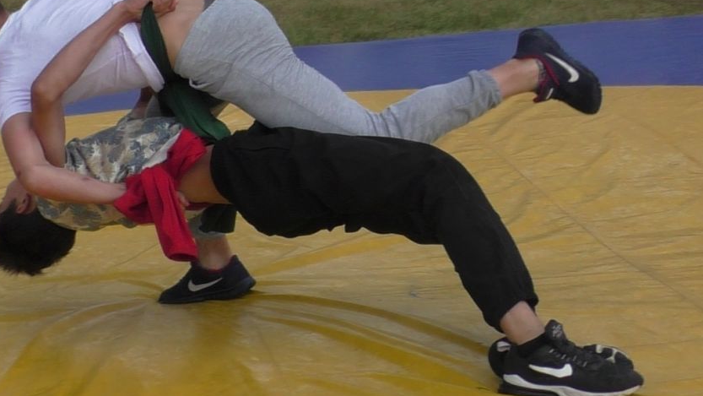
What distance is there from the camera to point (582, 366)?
283cm

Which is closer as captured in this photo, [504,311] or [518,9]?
[504,311]

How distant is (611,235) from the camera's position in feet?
12.7

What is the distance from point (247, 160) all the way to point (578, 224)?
4.21ft

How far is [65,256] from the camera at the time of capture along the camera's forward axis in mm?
3690

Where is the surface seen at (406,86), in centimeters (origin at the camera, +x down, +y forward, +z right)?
(-46, 580, 22)

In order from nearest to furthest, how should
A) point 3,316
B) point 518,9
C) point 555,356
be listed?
point 555,356, point 3,316, point 518,9

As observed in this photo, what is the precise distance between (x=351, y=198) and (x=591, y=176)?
1581 millimetres

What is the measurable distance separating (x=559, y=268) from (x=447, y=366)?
0.70 metres

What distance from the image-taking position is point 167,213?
2938mm

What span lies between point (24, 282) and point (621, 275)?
157cm

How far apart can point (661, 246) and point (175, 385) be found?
141 centimetres

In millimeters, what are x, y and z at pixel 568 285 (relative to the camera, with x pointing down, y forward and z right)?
(215, 3533, 533)

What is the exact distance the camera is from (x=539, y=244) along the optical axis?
3855 mm

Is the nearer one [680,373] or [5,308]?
[680,373]

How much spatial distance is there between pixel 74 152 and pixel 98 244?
3.29 feet

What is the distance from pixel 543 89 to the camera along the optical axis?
3.40m

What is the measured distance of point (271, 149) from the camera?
119 inches

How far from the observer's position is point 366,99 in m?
5.50

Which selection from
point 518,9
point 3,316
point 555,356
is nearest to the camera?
point 555,356

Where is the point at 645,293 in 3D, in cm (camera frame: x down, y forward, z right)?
(23, 343, 70)

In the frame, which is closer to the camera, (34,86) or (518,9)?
(34,86)

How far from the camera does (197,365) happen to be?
10.2 feet
